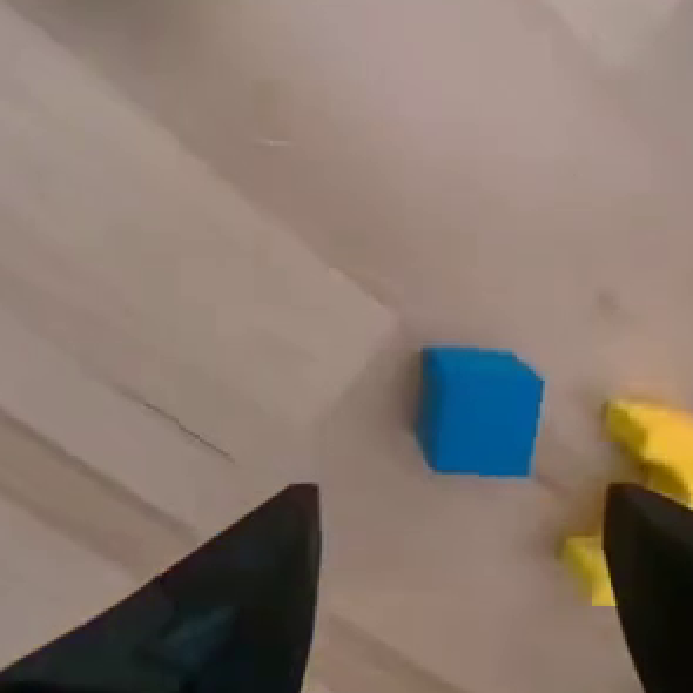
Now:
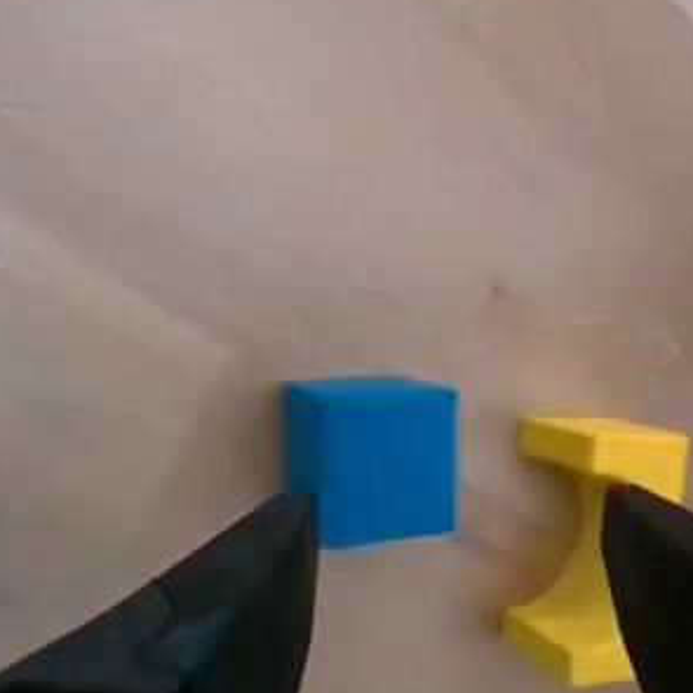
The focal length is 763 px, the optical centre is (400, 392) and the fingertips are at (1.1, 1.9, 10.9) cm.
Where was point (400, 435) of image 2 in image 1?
[497, 403]
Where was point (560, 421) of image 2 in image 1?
[636, 410]
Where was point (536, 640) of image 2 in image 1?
[579, 567]
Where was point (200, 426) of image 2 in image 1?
[368, 367]
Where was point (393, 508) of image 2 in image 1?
[485, 453]
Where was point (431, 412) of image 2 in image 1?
[522, 391]
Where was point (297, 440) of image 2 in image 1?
[428, 392]
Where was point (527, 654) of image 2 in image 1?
[571, 575]
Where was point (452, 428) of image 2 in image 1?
[538, 405]
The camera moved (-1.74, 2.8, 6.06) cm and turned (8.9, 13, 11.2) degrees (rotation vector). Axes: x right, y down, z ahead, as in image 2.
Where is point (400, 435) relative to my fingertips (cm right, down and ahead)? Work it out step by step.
Same point in image 1: (497, 403)
Lens distortion: small
Without the rotation = (497, 403) rotated by (-8.9, -13, -11.2) degrees = (336, 520)
Parallax in y = 520 − 435 = 85 px
Pixels from centre = 520 − 392 = 128 px
Depth = (focal length × move down − pixels from centre × move ahead) / parallax = (763 × 2.8 − 128 × 6.06) / 85 = (2136.4 − 775.68) / 85 = 1360.72 / 85 = 16.0 cm
Right of the camera = (x − centre x) × depth / focal length = (400 − 400) × 16.0 / 763 = 0.0 cm
Down from the camera = (y − centre y) × depth / focal length = (435 − 392) × 16.0 / 763 = 0.9 cm
From the fingertips = (right, down, depth) − fingertips = (0.0, 0.9, 16.0) − (1.1, 1.9, 10.9) = (-1.1, -1.0, 5.1) cm
Would the fingertips close on that exact spot? no
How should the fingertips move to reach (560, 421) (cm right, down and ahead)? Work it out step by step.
Same point in image 1: (636, 410)
Lens distortion: small
Without the rotation = (636, 410) rotated by (-8.9, -13, -11.2) degrees = (469, 498)
Parallax in x = 469 − 560 = -91 px
Pixels from centre = 469 − 400 = 69 px
Depth = (focal length × move right − pixels from centre × move ahead) / parallax = (763 × (-1.74) − 69 × 6.06) / (-91) = (-1327.62 − 418.14) / (-91) = -1745.76 / (-91) = 19.2 cm
Right of the camera = (x − centre x) × depth / focal length = (560 − 400) × 19.2 / 763 = 4.0 cm
Down from the camera = (y − centre y) × depth / focal length = (421 − 392) × 19.2 / 763 = 0.7 cm
From the fingertips = (right, down, depth) − fingertips = (4.0, 0.7, 19.2) − (1.1, 1.9, 10.9) = (2.9, -1.2, 8.3) cm
Would the fingertips close on that exact spot? no
